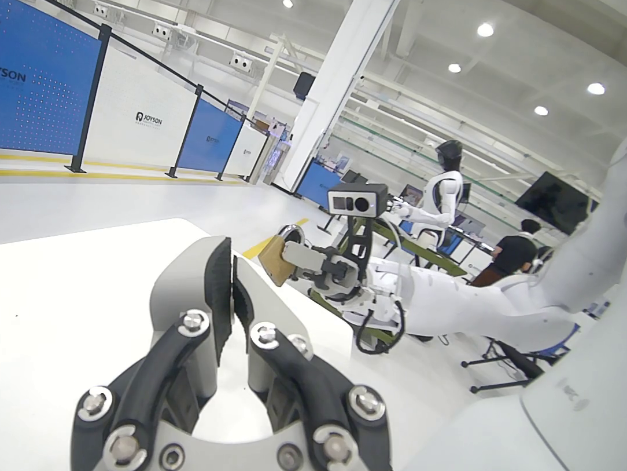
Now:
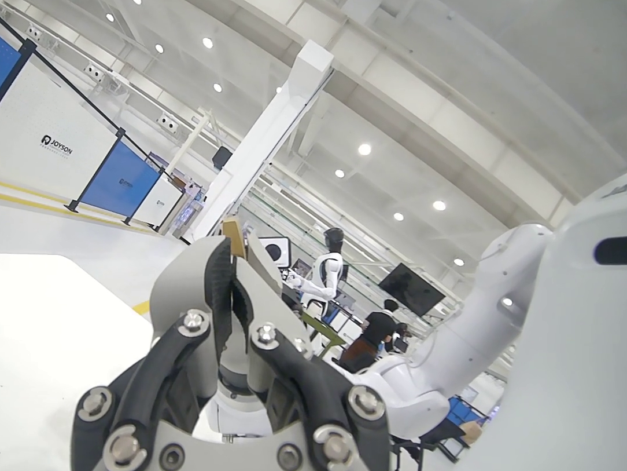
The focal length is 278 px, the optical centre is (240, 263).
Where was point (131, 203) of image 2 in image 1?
[220, 158]
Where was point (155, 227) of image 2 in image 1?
[245, 178]
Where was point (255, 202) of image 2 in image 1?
[348, 127]
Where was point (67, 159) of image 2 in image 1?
[159, 130]
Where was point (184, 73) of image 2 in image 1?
[249, 0]
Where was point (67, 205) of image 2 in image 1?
[167, 173]
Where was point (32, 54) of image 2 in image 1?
[110, 37]
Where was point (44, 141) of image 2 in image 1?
[138, 118]
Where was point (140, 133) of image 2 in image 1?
[216, 82]
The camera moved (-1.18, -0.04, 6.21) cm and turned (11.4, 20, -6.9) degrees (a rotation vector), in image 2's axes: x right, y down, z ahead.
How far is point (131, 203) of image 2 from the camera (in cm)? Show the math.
In image 1: (220, 158)
Lens distortion: small
Corrected for the turn = (220, 158) rotated by (-11.4, -20, 6.9) degrees = (130, 204)
Disparity in x = 130 - 131 = -1 px, too small to triangulate
Depth by eye ≈ 435.5 cm
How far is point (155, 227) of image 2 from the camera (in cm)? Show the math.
In image 1: (245, 178)
Lens distortion: small
Corrected for the turn = (245, 178) rotated by (-11.4, -20, 6.9) degrees = (153, 229)
Disparity in x = 153 - 155 = -2 px, too small to triangulate
Depth by eye ≈ 557.7 cm
